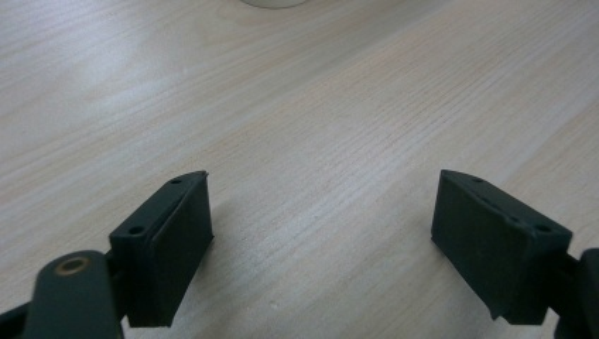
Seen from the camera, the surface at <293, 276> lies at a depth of 10 centimeters.
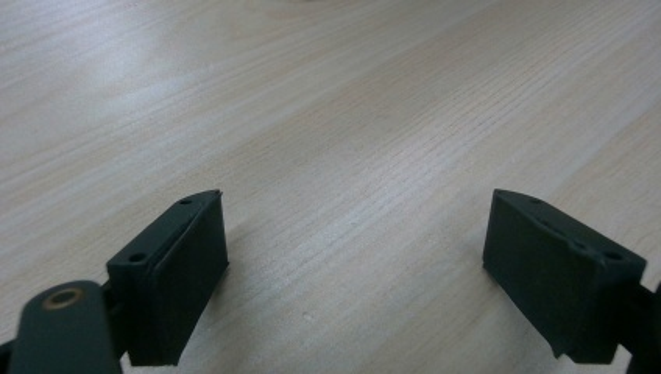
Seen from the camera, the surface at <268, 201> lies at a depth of 12 centimeters.
